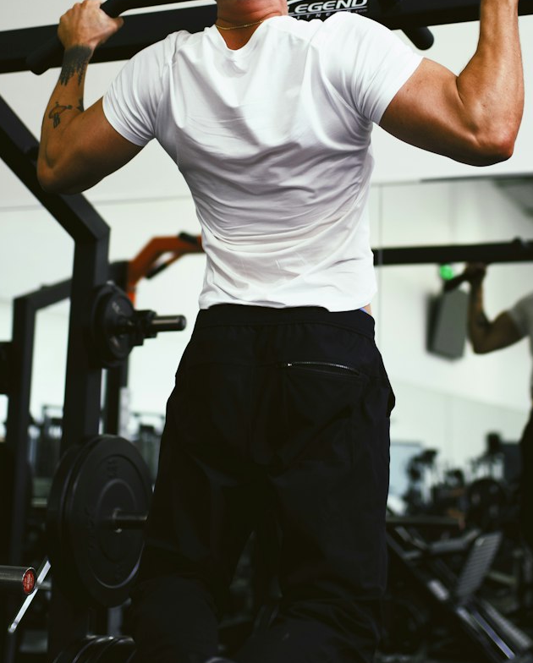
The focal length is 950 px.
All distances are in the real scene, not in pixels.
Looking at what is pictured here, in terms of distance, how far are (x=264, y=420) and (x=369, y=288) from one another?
0.24 m

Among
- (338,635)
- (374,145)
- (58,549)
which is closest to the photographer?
(338,635)

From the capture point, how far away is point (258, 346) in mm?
1229

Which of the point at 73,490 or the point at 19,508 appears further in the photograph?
the point at 19,508

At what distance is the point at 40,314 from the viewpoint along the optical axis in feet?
15.0

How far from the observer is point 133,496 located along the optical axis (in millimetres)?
2131

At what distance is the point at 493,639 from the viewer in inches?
150

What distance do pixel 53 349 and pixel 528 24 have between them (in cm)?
264

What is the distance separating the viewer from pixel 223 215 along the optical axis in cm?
133

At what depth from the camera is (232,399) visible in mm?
1212

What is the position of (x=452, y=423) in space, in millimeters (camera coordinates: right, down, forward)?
(911, 450, 4615)

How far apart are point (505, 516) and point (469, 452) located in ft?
1.31

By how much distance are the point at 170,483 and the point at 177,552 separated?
0.09m

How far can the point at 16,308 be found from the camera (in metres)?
2.66

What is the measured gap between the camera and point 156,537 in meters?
1.24

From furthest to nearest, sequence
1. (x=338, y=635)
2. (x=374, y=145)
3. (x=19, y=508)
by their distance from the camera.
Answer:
(x=374, y=145) > (x=19, y=508) > (x=338, y=635)

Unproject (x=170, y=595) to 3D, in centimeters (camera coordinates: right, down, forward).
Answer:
(-12, 33, 118)

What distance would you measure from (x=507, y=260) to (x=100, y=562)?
80.2 inches

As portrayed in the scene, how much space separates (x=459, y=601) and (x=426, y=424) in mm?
981

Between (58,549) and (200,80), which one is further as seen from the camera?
(58,549)

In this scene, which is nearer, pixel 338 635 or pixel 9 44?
pixel 338 635

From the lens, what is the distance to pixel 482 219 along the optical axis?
3813mm

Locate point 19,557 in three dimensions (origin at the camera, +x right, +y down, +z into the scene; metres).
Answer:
(-0.65, 0.59, 2.53)
